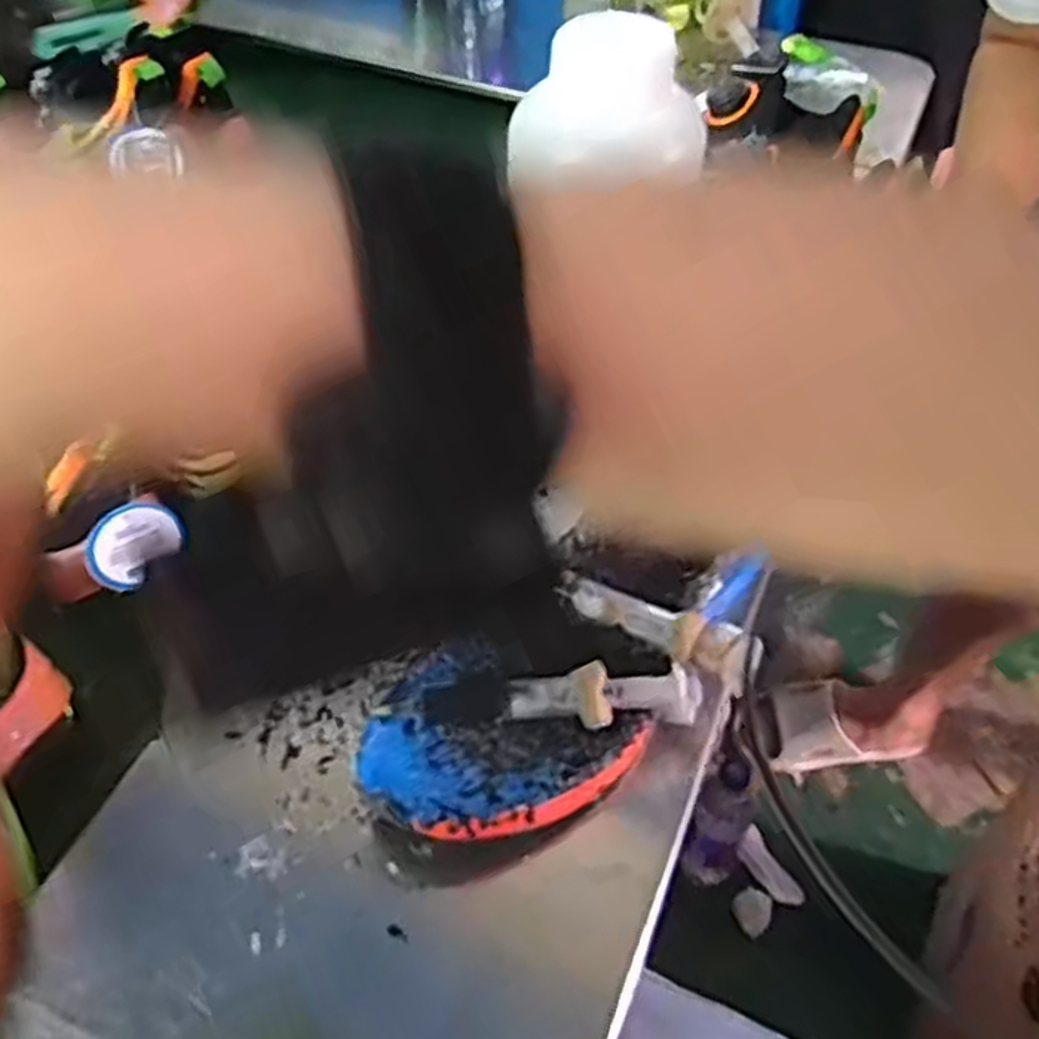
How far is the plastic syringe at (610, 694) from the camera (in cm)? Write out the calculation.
Edges: (508, 695), (703, 695)
True size ≈ 8.7 cm
Size in the image = 703 - 508 = 195 px
Focal length ≈ 970 px
Depth = focal length × true size / size in the image = 970 × 8.7 / 195 = 43.3 cm
